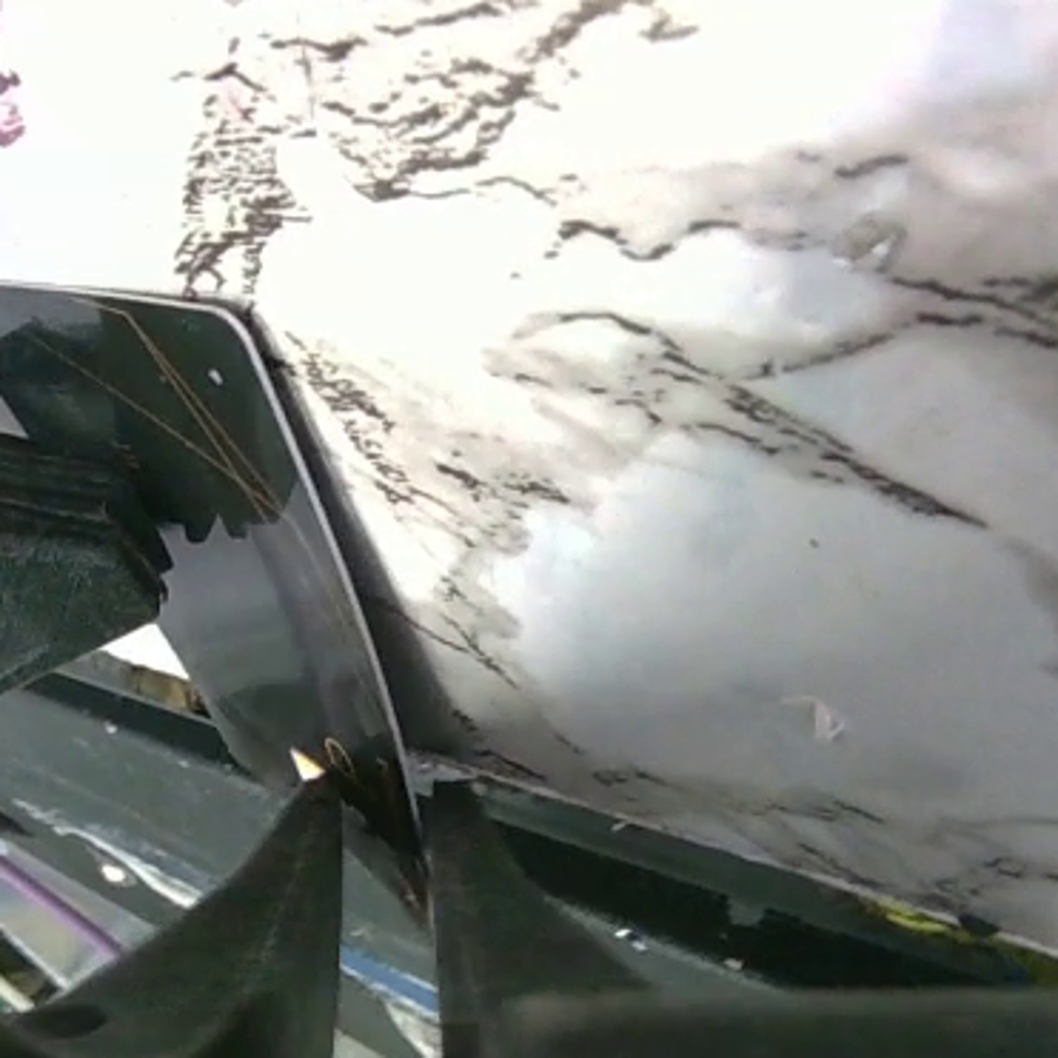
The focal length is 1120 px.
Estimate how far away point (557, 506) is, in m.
0.089
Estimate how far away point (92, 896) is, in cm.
39.8
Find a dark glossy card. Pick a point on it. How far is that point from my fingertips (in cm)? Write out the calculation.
Where the fingertips would meet: at (398, 805), depth ~ 14.9 cm
Dark glossy card: at (158, 386), depth ~ 10.9 cm
Forward = object depth - fingertip depth = 10.9 - 14.9 = -4.0 cm
Right of the fingertips ~ -2.2 cm
Down from the fingertips ~ -4.6 cm
Total distance = sqrt(forward**2 + right**2 + down**2) = sqrt((-4.0)**2 + (-2.2)**2 + (-4.6)**2) = 6.5 cm
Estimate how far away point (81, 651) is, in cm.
12.7
